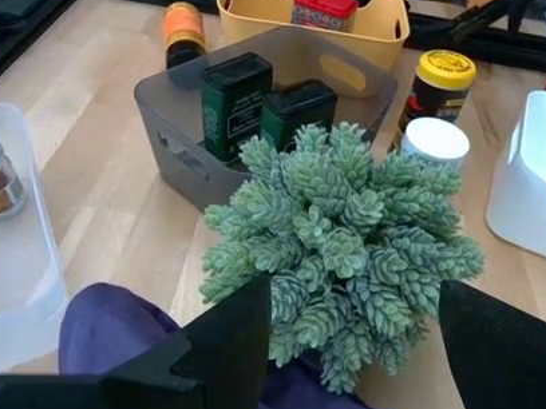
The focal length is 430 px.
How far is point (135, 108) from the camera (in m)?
0.446
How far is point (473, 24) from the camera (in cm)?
58.3
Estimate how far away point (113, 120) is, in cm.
42.8
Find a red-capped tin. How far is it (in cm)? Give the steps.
Pixel: (323, 2)
Edges: (294, 2), (354, 12)
Size in the image = sqrt((354 - 294)**2 + (12 - 2)**2) = 61 px
True size ~ 6.9 cm
Distance from the camera = focal length * true size / size in the image = 430 * 6.9 / 61 = 48.6 cm
